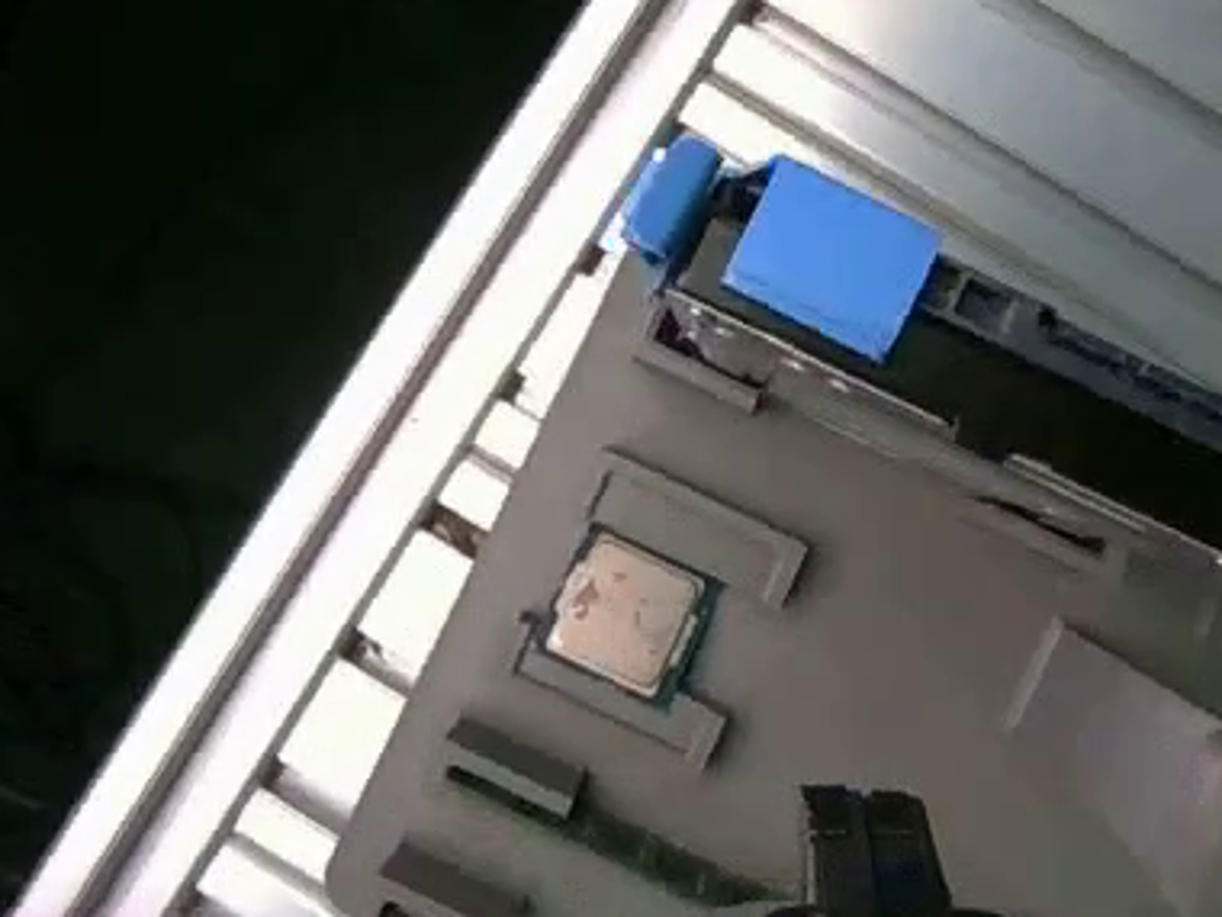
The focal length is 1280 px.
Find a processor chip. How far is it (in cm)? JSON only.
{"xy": [628, 606], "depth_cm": 32.1}
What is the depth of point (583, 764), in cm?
32.6
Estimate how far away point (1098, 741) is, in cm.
26.1
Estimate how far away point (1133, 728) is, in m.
0.241
